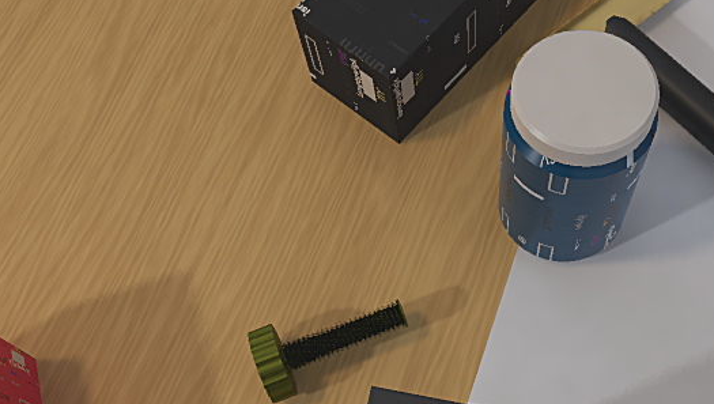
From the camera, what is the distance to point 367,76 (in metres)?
0.480

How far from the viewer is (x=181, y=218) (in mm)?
520

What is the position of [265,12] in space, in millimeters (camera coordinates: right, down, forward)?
(-58, -121, 577)

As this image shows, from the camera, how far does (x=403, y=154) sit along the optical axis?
0.521 meters

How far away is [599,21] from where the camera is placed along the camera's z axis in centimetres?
51.2

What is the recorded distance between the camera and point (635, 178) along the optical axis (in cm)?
41.2

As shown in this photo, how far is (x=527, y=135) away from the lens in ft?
1.262

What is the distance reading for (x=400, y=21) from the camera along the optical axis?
476 mm

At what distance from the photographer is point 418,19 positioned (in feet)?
1.559

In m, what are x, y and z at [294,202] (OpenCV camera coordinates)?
(-0.036, 0.000, 0.516)

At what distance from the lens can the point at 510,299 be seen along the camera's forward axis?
1.555 ft
